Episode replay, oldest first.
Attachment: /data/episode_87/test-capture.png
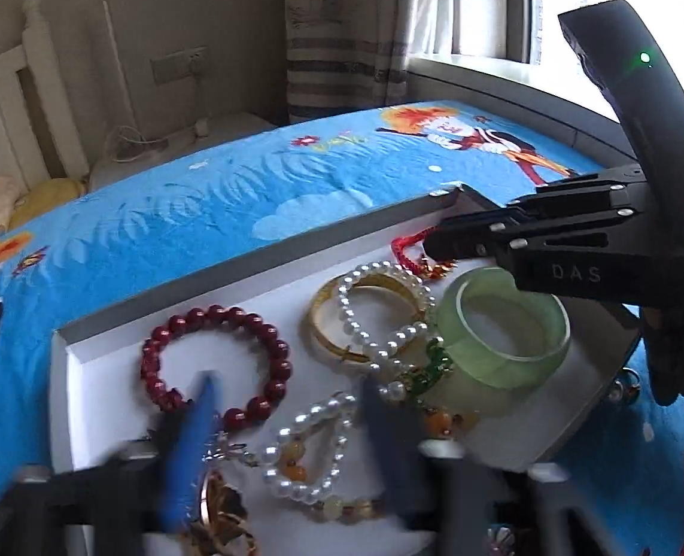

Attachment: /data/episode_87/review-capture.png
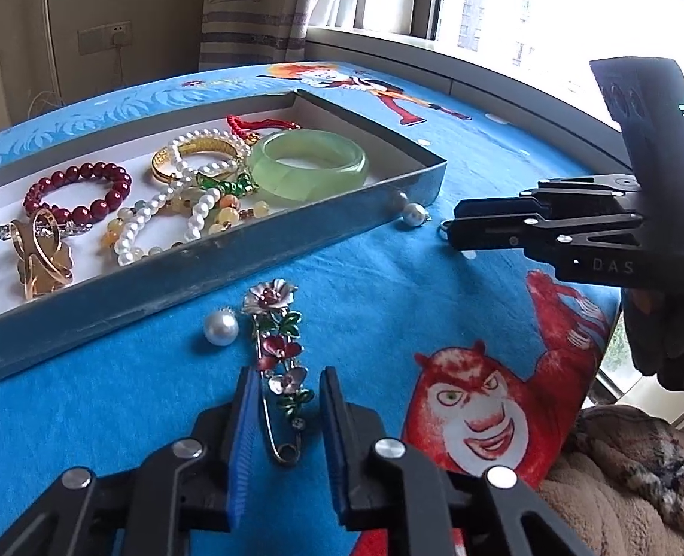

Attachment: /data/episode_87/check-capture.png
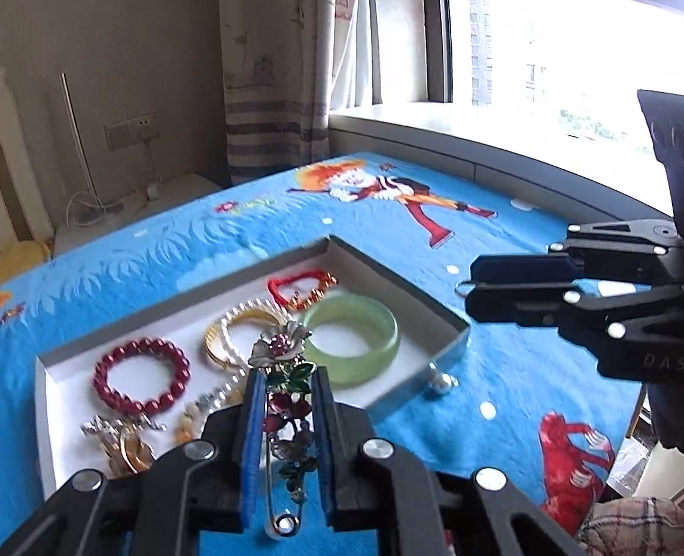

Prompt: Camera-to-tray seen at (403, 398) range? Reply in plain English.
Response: About 0.228 m.

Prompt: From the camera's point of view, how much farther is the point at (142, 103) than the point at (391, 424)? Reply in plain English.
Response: My estimate is 0.735 m.

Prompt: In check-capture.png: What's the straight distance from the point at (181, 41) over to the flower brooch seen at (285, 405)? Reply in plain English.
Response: Somewhere around 1.256 m.

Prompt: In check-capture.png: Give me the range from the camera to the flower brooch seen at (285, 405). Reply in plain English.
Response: Close to 0.122 m.

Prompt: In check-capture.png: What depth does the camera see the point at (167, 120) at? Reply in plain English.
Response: That's 1.038 m.

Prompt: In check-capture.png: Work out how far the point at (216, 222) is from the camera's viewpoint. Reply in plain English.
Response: Its depth is about 0.470 m.

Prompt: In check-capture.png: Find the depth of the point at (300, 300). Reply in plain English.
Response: Around 0.320 m.

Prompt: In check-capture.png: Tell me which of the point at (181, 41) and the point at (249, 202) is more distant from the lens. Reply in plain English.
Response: It's the point at (181, 41).

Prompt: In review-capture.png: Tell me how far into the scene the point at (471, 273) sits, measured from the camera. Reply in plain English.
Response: Looks like 0.197 m.

